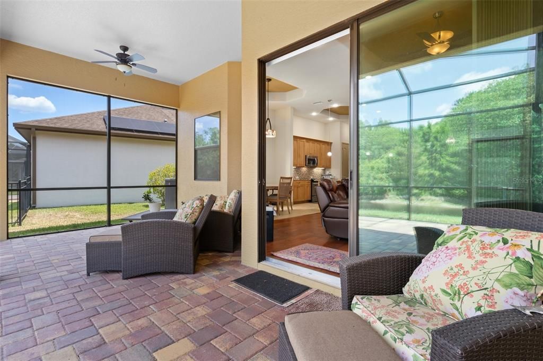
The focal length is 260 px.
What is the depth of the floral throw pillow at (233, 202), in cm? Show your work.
Edge pixels: (236, 189), (227, 212)
Actual span ≈ 36.5 cm
Apparent span = √((236 − 227)² + (212 − 189)²) = 25 px
Distance = focal length × actual span / apparent span = 260 × 36.5 / 25 = 379.6 cm
